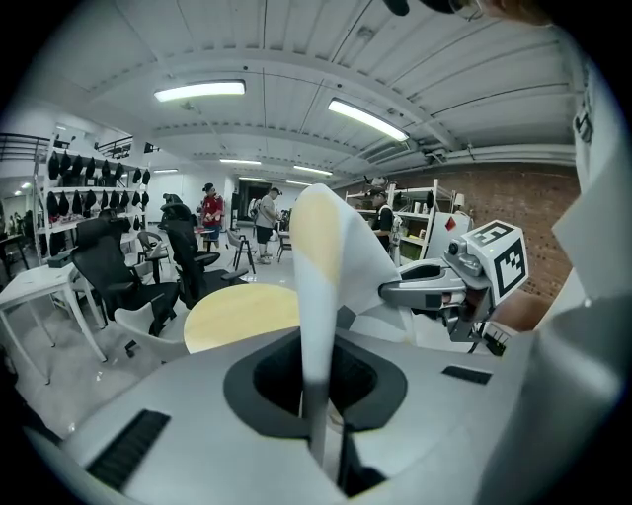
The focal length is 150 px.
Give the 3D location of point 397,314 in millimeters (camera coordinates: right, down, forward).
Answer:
(104, 75, 166)

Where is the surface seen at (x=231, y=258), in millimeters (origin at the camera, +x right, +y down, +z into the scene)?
(-1935, 105, 3191)

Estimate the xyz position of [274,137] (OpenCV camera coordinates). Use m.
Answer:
(-0.873, -2.501, 2.635)

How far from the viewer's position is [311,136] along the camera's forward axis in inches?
110.15

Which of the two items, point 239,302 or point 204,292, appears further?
point 204,292

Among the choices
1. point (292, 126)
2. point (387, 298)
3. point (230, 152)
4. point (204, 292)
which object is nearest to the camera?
point (387, 298)

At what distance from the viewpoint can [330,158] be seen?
4.02m

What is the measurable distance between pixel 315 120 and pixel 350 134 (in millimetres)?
799

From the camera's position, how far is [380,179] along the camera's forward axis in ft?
10.18

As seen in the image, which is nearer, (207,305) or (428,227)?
(207,305)

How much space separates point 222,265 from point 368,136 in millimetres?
4027

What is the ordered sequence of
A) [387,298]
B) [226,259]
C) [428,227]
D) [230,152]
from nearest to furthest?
[387,298] → [428,227] → [226,259] → [230,152]

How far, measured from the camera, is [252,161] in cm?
372.3

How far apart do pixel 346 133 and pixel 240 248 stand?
10.050 ft

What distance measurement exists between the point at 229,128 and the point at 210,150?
188.4 cm

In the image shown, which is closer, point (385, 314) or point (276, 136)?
point (385, 314)

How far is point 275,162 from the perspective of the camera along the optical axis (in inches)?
174.65

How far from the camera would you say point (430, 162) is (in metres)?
2.31

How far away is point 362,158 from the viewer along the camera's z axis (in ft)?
10.54

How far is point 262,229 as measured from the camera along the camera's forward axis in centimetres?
309.4

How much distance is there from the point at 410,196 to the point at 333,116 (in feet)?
6.95

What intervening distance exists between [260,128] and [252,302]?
3.50 metres

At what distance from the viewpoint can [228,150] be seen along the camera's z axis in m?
3.59
